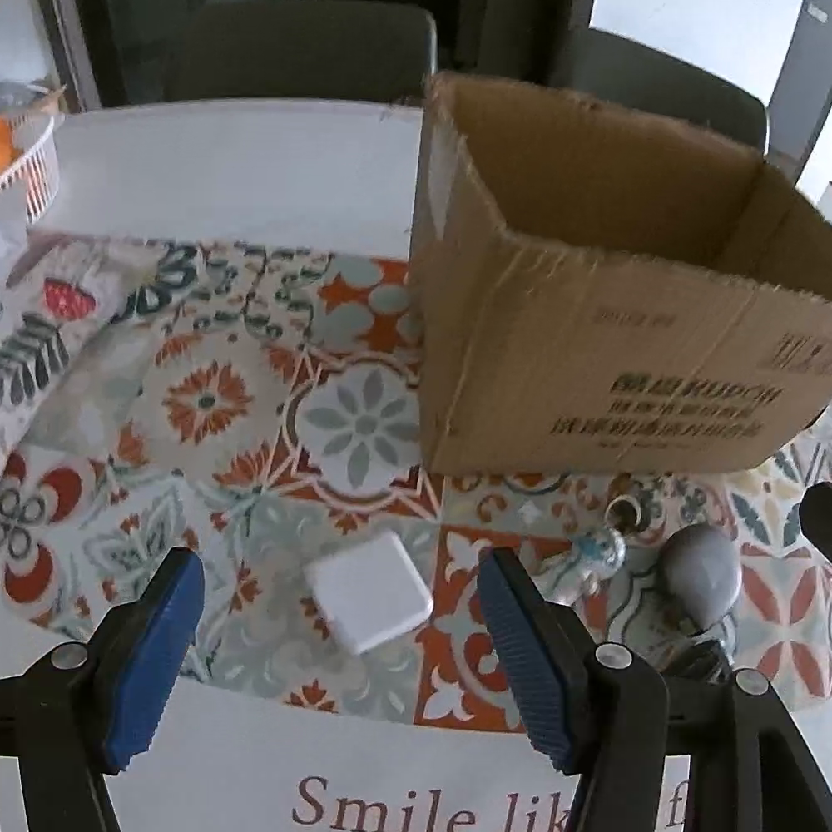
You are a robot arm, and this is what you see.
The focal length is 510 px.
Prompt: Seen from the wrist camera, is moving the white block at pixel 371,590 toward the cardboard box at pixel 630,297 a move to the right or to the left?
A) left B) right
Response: B

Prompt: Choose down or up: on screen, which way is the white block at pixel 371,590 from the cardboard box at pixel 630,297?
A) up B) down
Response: B

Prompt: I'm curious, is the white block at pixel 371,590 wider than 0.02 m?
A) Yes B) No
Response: A

